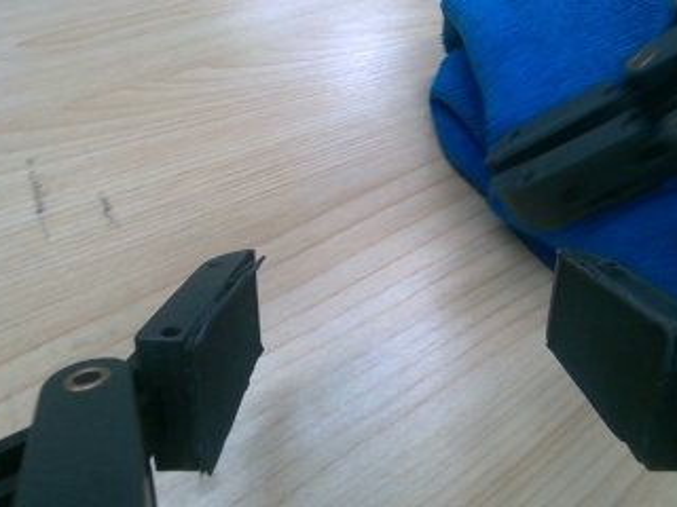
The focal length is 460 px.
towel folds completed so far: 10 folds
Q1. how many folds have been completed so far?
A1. 10 folds

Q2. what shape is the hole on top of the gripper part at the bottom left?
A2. round

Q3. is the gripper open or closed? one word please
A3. open

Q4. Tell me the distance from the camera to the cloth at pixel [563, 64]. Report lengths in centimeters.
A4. 13.9 centimetres

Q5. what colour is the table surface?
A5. light wood brown

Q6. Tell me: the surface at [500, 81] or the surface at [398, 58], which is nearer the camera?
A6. the surface at [500, 81]

